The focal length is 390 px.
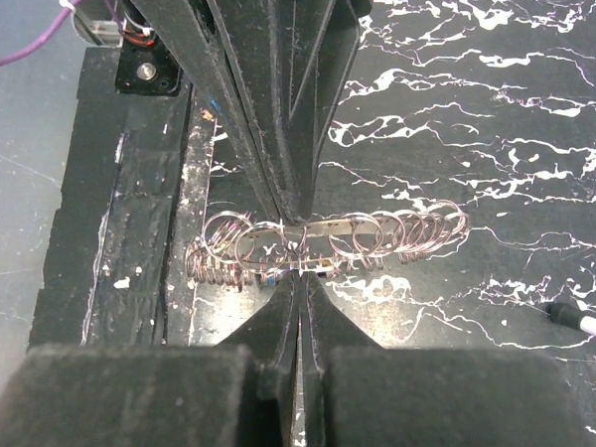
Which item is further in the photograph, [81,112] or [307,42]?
[81,112]

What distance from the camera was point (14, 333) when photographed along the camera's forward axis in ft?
1.225

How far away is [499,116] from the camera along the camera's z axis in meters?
0.394

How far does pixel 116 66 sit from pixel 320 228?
11.48 inches

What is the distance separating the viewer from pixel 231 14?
0.334 ft

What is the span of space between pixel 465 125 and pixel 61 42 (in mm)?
456

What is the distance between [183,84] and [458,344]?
0.384m

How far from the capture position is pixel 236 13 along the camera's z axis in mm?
101

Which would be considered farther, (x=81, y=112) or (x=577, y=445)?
(x=81, y=112)

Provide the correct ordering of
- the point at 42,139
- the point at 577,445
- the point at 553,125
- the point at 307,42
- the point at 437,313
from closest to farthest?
the point at 577,445 < the point at 307,42 < the point at 437,313 < the point at 553,125 < the point at 42,139

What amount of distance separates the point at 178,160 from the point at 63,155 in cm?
12.3

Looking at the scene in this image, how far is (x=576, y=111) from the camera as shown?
0.391 metres

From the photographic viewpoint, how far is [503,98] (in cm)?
39.9

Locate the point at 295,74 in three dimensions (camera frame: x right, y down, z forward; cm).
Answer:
(-0.1, -4.8, 12.5)

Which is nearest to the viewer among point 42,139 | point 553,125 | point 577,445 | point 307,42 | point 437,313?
point 577,445

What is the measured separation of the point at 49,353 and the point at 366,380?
2.7cm

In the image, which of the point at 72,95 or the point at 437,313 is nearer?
the point at 437,313

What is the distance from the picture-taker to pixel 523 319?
0.349 metres

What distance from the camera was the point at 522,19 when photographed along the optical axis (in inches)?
16.47

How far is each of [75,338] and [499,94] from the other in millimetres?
486

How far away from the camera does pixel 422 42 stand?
0.419 m

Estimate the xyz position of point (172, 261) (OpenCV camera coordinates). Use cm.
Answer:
(-12.6, 3.8, 39.2)

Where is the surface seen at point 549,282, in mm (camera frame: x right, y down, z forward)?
(235, 55, 355)
